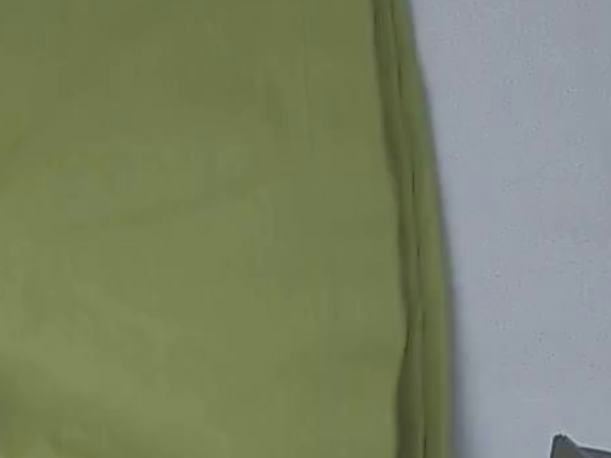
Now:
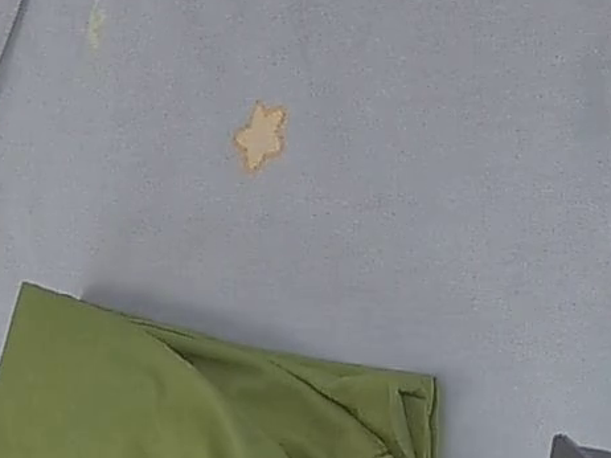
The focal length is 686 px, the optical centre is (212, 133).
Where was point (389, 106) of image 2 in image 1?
out of view
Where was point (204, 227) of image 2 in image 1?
out of view
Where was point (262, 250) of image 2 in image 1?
out of view
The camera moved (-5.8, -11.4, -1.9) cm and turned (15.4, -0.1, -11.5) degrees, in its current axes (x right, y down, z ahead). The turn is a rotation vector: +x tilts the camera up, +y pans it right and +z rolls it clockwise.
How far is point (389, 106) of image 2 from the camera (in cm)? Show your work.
Match in image 1: out of view, so can't triangulate
Depth by eye ≈ 29.2 cm
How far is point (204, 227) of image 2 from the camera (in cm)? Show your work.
Match in image 1: out of view, so can't triangulate
Depth by eye ≈ 34.5 cm
